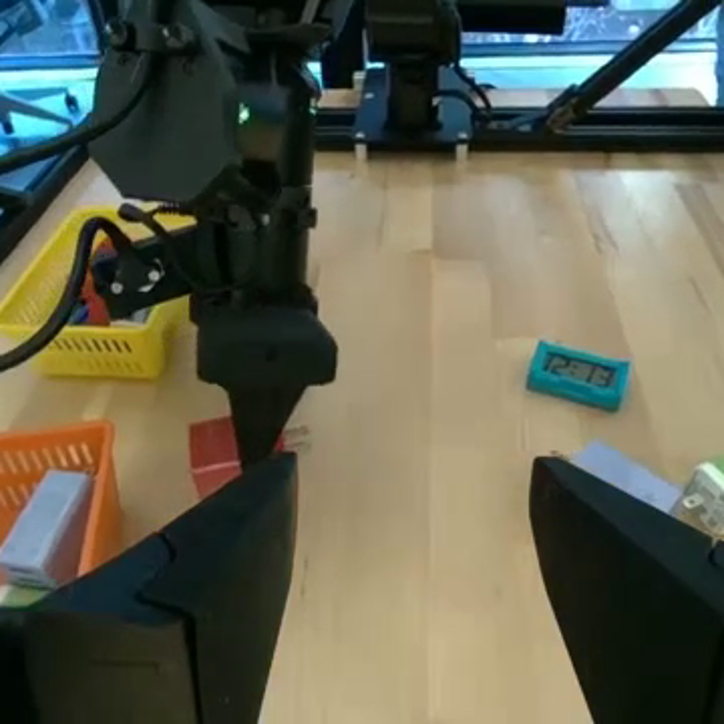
How much space is there between your fingertips and the yellow bin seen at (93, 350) (inches)? Just the number.
Answer:
14.9
What distance is the clock from the robot's fingertips (inches)? Just the number.
Answer:
13.9
